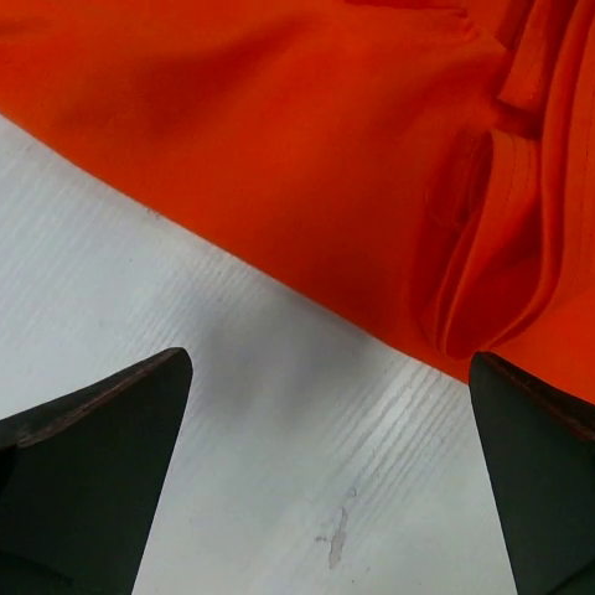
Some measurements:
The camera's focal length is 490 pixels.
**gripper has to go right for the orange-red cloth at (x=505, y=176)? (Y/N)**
Y

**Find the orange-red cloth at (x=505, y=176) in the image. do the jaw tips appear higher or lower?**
lower

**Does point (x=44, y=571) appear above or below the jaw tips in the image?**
below

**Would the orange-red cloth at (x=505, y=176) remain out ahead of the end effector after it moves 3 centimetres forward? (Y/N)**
Y

